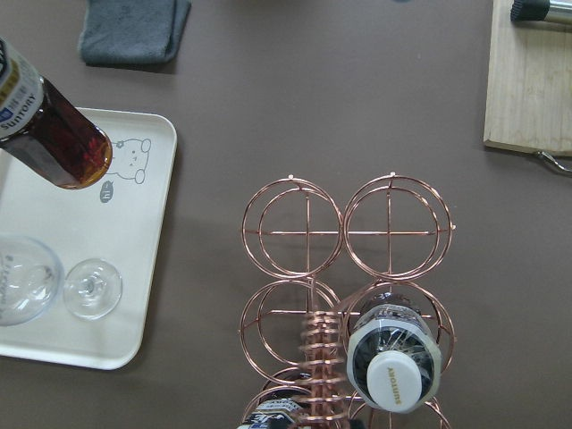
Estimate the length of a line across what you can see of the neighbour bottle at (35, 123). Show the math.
Real size ≈ 5.6 cm
Opposite edges: (9, 152), (62, 95)
Size in pixels = √((62 − 9)² + (152 − 95)²) = 78 px
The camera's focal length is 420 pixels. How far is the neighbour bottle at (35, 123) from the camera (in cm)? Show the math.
Depth = focal length × real size ÷ size in pixels = 420 × 5.6 ÷ 78 = 30.2 cm
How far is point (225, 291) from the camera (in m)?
0.479
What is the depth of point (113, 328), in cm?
47.4
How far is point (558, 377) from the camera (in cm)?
44.3
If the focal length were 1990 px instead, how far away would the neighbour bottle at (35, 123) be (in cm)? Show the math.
Depth = focal length × real size ÷ size in pixels = 1990 × 5.6 ÷ 78 = 142.9 cm
